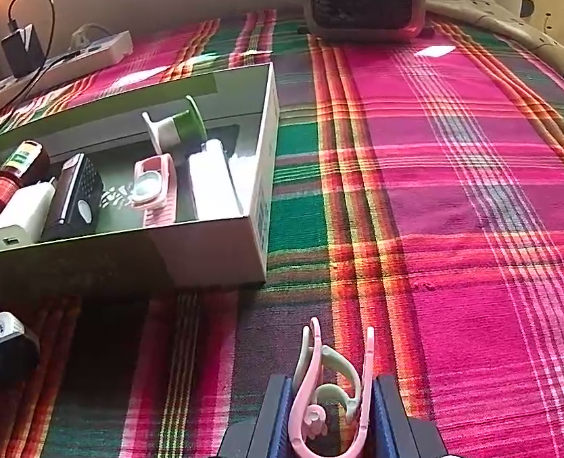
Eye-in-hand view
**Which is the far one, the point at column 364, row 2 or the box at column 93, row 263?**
The point at column 364, row 2.

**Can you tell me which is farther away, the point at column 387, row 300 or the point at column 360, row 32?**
The point at column 360, row 32.

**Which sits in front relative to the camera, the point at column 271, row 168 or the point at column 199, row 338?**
The point at column 199, row 338.

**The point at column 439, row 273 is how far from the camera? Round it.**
16 cm.

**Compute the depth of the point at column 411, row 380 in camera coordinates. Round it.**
13 cm.

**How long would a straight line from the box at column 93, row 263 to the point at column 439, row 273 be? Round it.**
14 cm.

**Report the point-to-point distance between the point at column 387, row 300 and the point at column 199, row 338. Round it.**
7 cm.

